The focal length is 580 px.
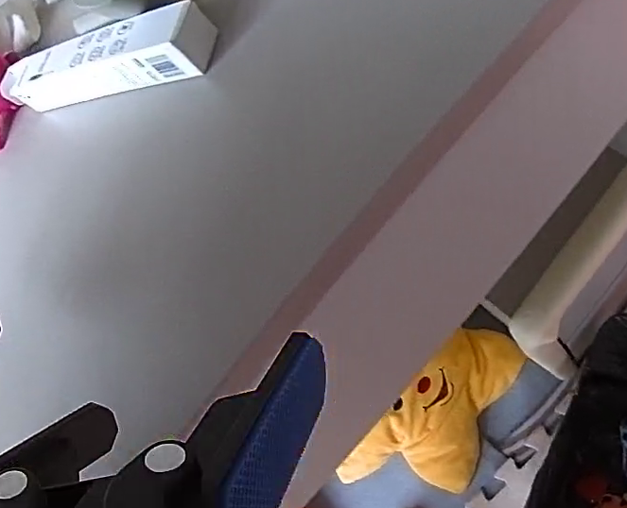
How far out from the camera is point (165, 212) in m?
0.248

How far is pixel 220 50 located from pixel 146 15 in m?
0.043

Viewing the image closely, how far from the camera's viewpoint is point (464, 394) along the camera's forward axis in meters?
0.850

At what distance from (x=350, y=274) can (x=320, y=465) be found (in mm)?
167

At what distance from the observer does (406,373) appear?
0.339 m

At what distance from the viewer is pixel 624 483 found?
700 millimetres

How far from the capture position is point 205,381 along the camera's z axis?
21.3cm

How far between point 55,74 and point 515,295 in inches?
15.69

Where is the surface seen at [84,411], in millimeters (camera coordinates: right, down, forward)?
(-75, 50, 171)

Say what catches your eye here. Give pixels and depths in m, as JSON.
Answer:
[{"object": "yellow star cushion", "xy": [450, 417], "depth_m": 0.839}]

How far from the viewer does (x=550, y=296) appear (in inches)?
18.29

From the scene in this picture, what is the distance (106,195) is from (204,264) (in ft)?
0.261

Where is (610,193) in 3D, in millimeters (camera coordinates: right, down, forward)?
(258, -52, 458)

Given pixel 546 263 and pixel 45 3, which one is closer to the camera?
pixel 45 3

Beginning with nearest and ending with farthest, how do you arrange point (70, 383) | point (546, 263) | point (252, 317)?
point (252, 317) → point (70, 383) → point (546, 263)

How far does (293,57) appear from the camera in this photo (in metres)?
0.239

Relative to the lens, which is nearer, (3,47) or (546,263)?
(3,47)

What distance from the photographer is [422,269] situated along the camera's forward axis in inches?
10.23
